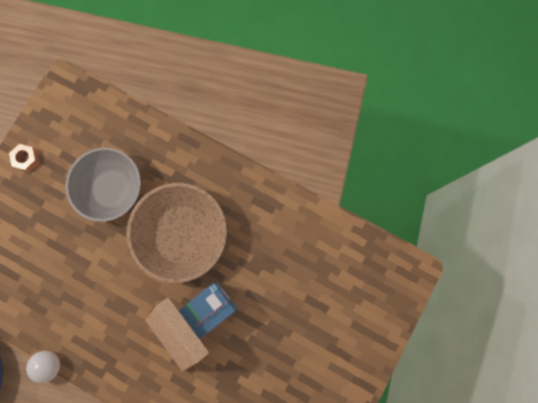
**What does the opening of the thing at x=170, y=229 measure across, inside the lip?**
4.8 inches

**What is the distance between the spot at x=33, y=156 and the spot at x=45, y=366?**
11.1 inches

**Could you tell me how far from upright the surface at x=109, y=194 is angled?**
90°

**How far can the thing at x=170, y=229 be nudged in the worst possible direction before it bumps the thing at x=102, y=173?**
0.2 inches

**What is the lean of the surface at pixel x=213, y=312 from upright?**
90°

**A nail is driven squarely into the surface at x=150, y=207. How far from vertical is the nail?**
62°

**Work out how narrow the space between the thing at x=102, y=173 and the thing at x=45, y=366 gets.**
7.1 inches

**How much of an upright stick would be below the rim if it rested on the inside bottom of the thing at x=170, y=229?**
1.6 inches

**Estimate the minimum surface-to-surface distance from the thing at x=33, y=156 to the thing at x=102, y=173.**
2.6 inches

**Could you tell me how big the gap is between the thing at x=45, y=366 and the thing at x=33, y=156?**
9.8 inches

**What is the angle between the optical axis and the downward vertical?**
8°

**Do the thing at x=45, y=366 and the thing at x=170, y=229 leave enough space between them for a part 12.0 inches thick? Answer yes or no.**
no

